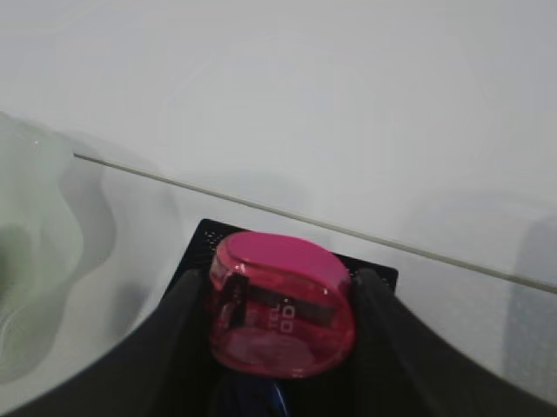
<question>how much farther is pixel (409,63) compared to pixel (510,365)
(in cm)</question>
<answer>~14.1 centimetres.</answer>
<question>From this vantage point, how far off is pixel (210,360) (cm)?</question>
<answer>~11.1 centimetres.</answer>
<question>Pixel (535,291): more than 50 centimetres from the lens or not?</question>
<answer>No.</answer>
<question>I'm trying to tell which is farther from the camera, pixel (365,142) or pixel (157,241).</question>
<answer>Pixel (365,142).</answer>
